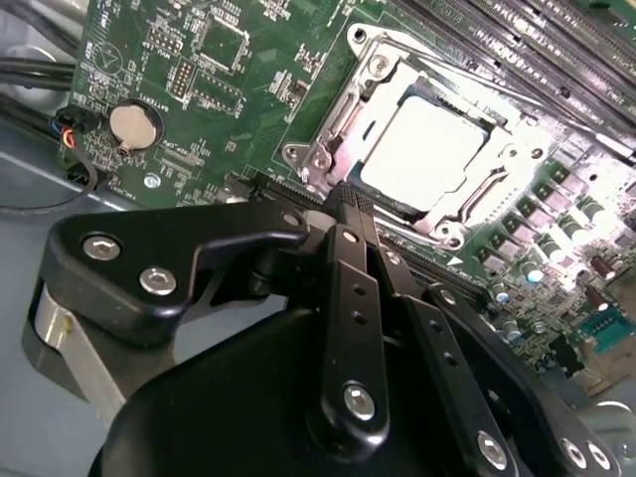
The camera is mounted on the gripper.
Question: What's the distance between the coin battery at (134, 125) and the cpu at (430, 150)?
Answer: 128 millimetres

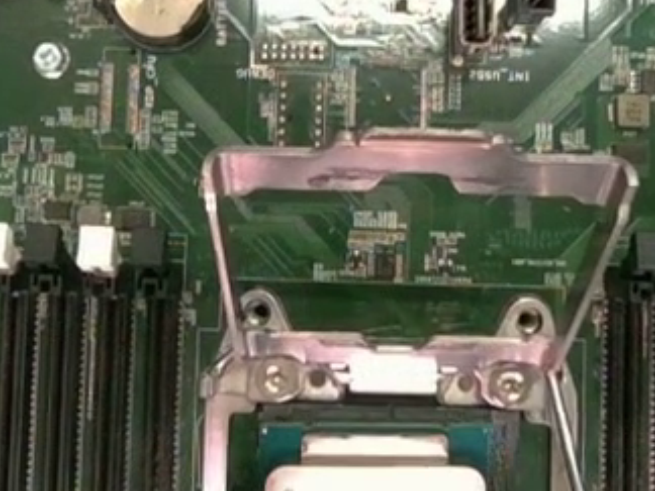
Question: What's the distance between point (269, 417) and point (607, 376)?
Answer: 69 millimetres

